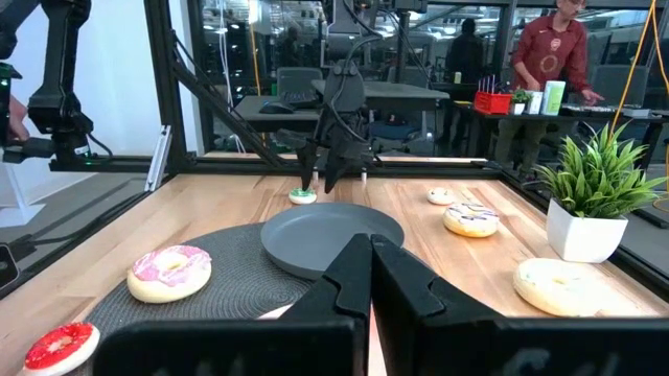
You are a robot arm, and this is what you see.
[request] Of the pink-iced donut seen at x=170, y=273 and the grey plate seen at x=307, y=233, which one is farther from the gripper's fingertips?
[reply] grey plate
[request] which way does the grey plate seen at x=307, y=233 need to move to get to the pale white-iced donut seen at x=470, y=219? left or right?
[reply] right
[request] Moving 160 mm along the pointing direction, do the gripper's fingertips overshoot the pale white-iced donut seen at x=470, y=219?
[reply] no
